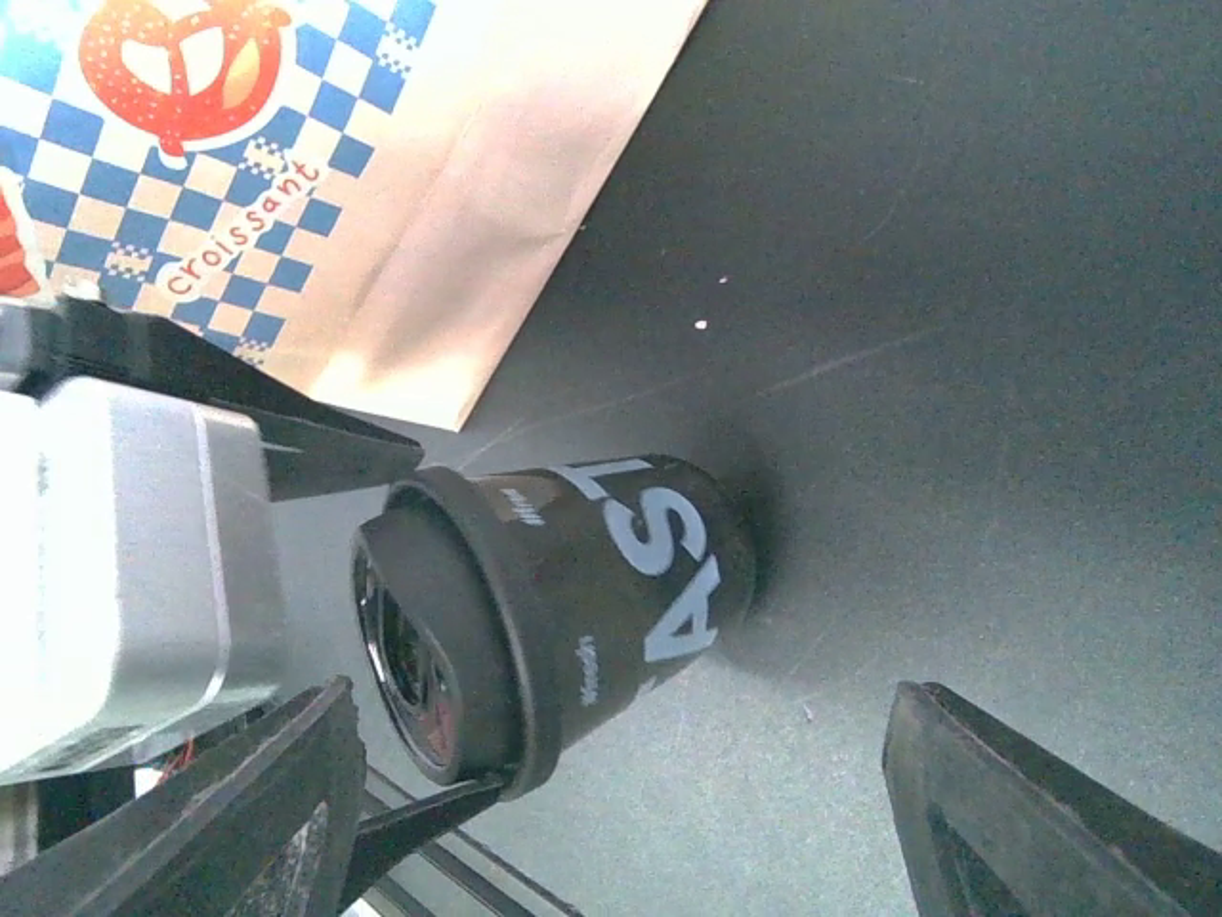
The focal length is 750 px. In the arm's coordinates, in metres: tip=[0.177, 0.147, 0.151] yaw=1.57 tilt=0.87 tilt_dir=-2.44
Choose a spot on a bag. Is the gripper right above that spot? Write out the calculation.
Bag: at (346, 190)
Spot straight below the gripper: (943, 646)
Offset right in the image ~ -0.150 m
Offset up in the image ~ 0.148 m
Image right, in the arm's axes = (cos(yaw), sin(yaw)) = (cos(1.57), sin(1.57)) = (0.001, 1.000)
Image up, in the arm's axes = (-sin(yaw), cos(yaw)) = (-1.000, 0.001)
Move = offset right * image right + offset up * image up = -0.150 * (0.001, 1.000) + 0.148 * (-1.000, 0.001) = (-0.148, -0.150) m
Goal = tip + move = (0.177, 0.147) + (-0.148, -0.150) = (0.029, -0.003) m
Distance to move = sqrt((-0.148)**2 + (-0.150)**2) = 0.211 m
Lined up (within 0.02 m)? 0.211 >= 0.02, so no
